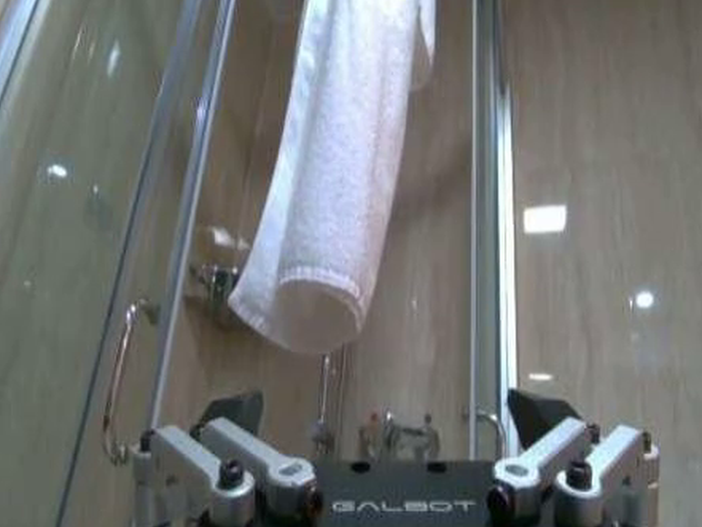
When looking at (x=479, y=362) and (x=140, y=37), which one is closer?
(x=479, y=362)

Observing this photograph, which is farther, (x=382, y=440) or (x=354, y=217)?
(x=382, y=440)

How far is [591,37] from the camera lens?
160.1cm

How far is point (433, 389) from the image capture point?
4.404 feet

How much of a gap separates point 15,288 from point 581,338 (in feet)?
4.04

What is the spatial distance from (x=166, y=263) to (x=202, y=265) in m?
0.81

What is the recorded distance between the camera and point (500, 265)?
1000 millimetres

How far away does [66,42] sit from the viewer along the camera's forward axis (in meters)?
1.04

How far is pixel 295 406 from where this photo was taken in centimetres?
142.7

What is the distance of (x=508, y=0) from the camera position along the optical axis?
68.70 inches

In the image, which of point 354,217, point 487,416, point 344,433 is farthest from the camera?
point 344,433

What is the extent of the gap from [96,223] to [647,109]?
1470mm

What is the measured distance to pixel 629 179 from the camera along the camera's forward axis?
4.629 ft

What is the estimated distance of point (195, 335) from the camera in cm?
145.9

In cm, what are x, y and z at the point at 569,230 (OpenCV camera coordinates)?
(60.1, -7.0, 141.1)

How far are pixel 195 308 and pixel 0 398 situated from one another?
2.058 feet

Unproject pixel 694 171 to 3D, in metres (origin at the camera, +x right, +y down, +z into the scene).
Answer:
(0.927, -0.187, 1.364)

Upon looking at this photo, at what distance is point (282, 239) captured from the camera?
0.64 metres

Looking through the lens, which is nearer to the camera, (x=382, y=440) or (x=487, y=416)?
(x=487, y=416)

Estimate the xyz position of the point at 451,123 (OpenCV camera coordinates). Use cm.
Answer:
(31.3, -32.9, 159.8)

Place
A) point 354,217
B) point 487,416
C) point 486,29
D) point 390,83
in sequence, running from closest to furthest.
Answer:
point 354,217, point 390,83, point 487,416, point 486,29

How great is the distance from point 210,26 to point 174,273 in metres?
0.34

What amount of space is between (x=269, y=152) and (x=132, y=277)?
111.2 cm
